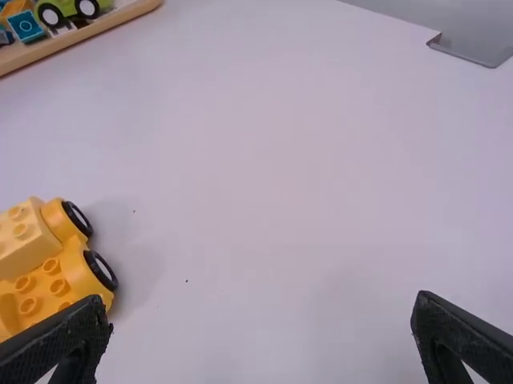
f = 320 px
Input: Would the hand remain short of the lighter yellow studded block at column 23, row 235 following a 3.5 cm forward move along its axis? Write 1 for yes and 0 for no.
Output: 1
Input: So is the lighter yellow studded block at column 23, row 235 left of the fingers, or right of them?
Output: left
